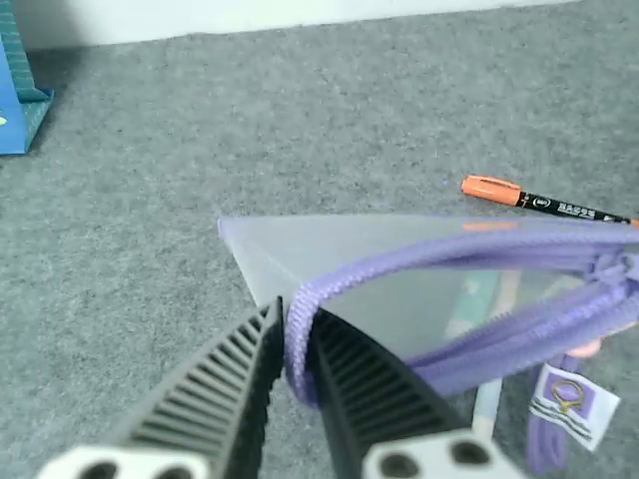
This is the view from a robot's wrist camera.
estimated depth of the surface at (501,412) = 10 in
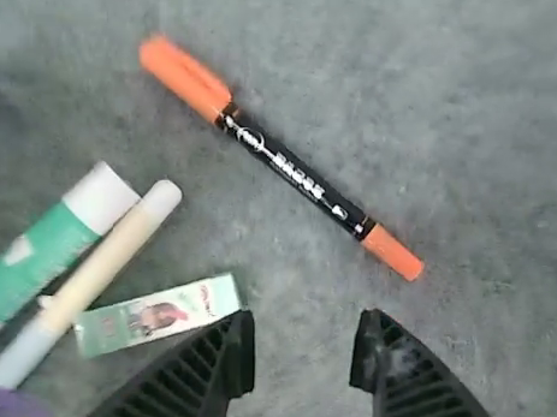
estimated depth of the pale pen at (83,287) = 8 in
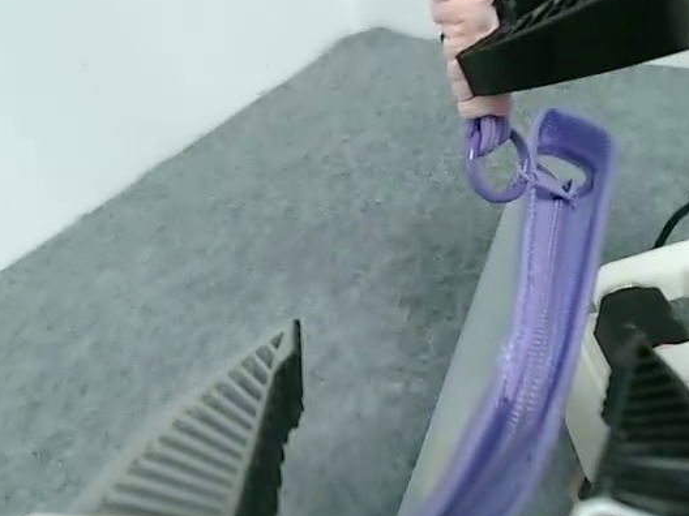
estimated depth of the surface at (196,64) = 26 in
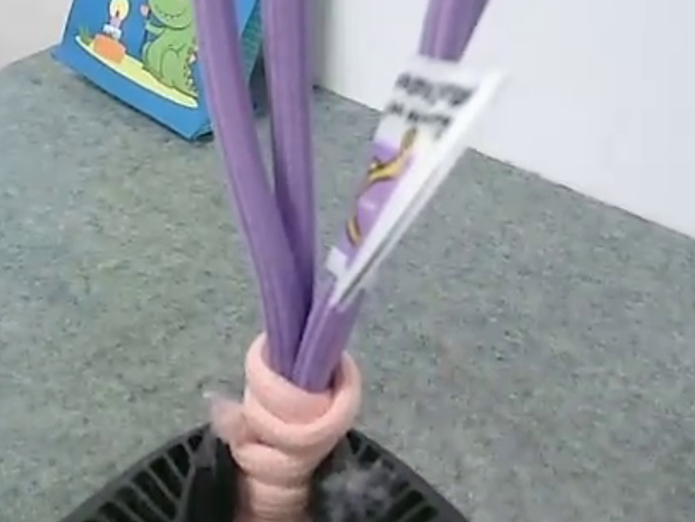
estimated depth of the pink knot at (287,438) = 4 in
